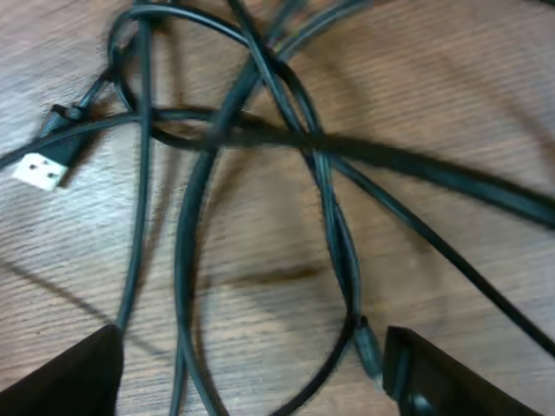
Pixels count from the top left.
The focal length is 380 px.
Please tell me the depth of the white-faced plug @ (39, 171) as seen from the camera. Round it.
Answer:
Approximately 12 cm
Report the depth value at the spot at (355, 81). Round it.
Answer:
Approximately 11 cm
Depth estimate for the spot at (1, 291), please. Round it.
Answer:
Approximately 14 cm
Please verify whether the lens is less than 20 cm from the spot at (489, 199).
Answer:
Yes
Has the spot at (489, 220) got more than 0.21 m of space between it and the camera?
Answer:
No
